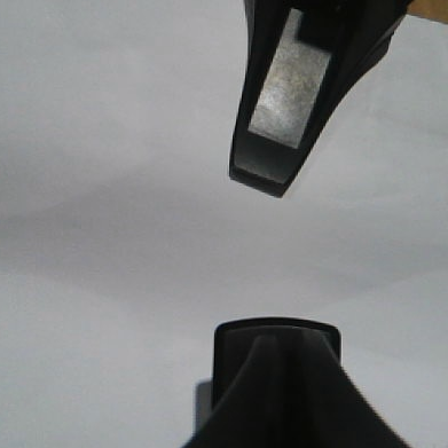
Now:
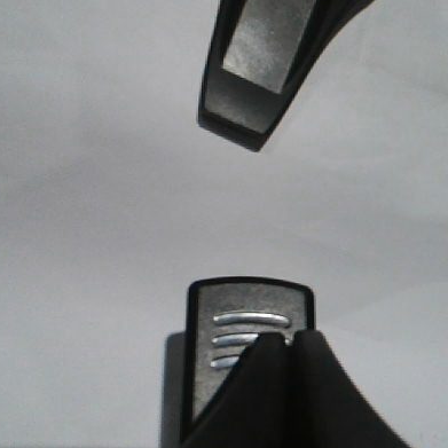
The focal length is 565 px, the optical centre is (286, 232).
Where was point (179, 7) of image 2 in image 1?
[211, 78]
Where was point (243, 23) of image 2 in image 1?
[265, 91]
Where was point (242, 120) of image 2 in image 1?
[266, 173]
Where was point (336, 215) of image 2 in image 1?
[351, 251]
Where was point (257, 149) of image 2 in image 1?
[279, 196]
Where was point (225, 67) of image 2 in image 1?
[250, 129]
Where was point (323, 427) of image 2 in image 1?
on the gripper
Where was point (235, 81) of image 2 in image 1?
[259, 141]
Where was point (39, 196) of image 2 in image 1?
[99, 246]
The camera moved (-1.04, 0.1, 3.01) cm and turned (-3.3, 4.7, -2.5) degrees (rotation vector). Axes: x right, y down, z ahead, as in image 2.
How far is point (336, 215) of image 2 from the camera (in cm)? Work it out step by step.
Match in image 1: (351, 251)
Lens distortion: small
With the camera's turn undone = (351, 251) rotated by (3.3, -4.7, 2.5) degrees = (304, 220)
Shift in x = 304 - 336 = -32 px
Pixels from centre = 304 - 286 = 18 px
Depth = (focal length * move right - pixels from centre * move ahead) / shift = (565 * (-1.04) - 18 * 3.01) / (-32) = (-587.6 - 54.18) / (-32) = -641.78 / (-32) = 20.1 cm
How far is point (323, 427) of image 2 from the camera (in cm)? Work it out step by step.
Match in image 1: it moves with the camera, so can't triangulate
Depth by eye ≈ 8.1 cm
